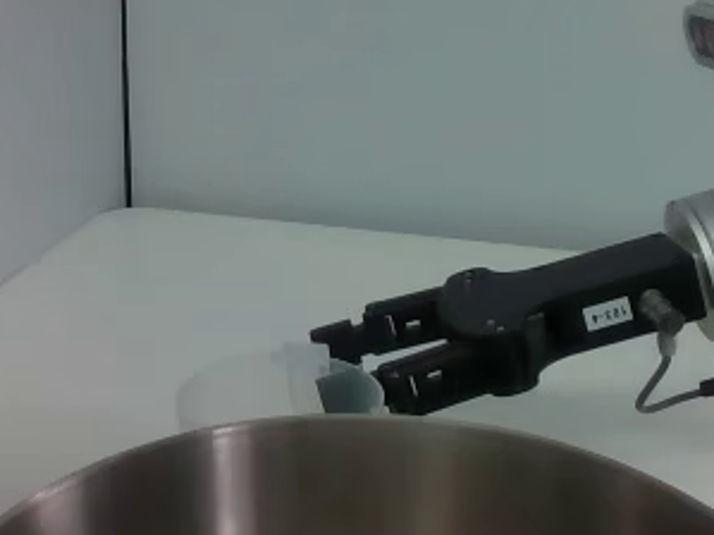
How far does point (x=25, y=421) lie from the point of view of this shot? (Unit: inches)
approximately 25.5 in
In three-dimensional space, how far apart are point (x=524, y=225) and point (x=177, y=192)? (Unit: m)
approximately 0.223 m
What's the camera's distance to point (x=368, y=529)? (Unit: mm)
approximately 430 mm
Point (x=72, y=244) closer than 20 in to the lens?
no
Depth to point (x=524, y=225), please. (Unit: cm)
approximately 87.4 cm
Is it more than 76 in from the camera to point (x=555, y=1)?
no
